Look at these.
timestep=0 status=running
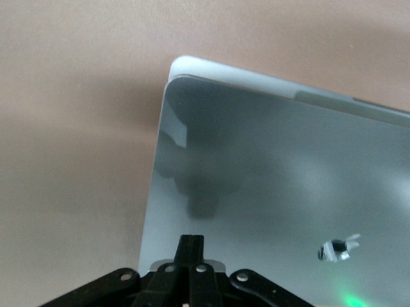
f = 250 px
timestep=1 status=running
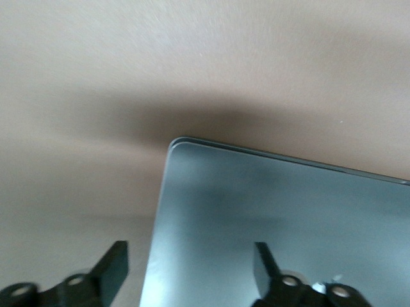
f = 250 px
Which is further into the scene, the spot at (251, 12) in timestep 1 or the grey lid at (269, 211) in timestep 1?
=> The grey lid at (269, 211) in timestep 1.
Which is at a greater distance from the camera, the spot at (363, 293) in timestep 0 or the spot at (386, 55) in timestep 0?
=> The spot at (363, 293) in timestep 0 is deeper.
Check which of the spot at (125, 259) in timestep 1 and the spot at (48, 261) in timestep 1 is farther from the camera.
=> the spot at (48, 261) in timestep 1
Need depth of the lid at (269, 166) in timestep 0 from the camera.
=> Close to 0.186 meters.
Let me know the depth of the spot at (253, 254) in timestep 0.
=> The spot at (253, 254) in timestep 0 sits about 0.222 meters away.
